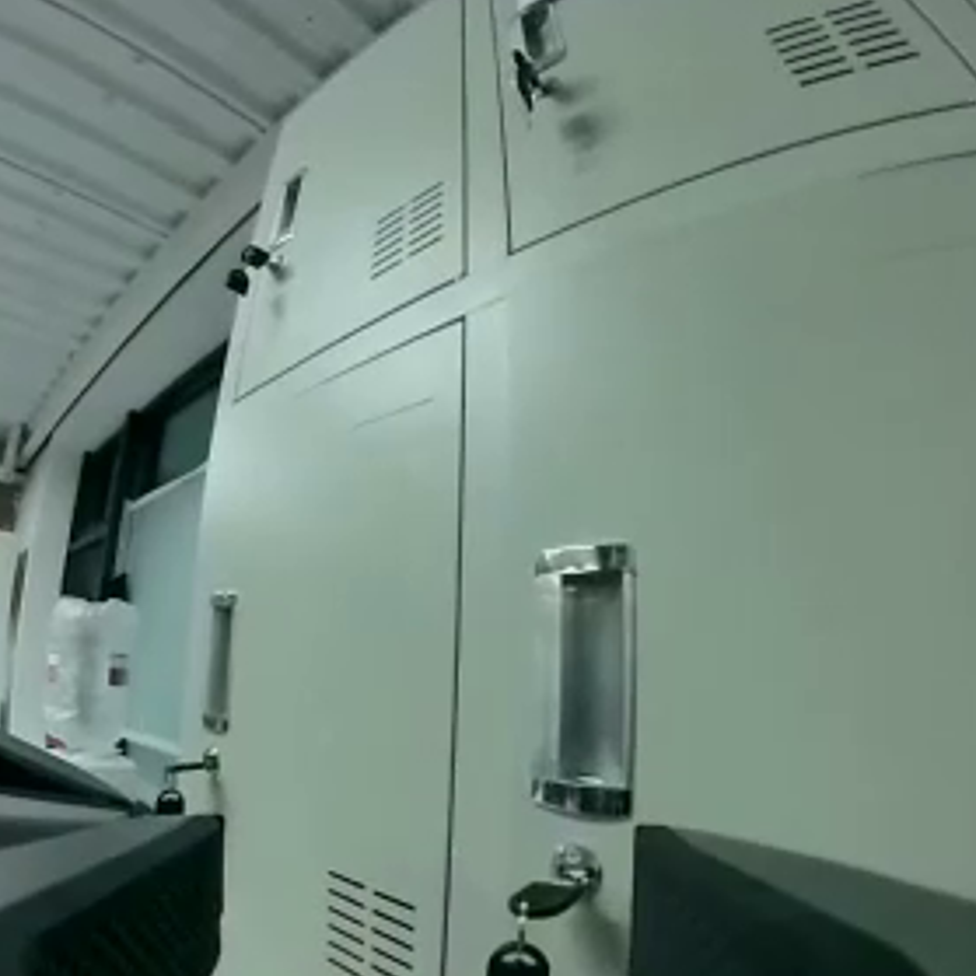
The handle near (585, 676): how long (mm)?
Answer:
approximately 109 millimeters
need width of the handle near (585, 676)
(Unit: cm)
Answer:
approximately 4.0 centimeters
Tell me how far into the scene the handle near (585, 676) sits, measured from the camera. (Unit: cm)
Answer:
approximately 20.6 centimeters
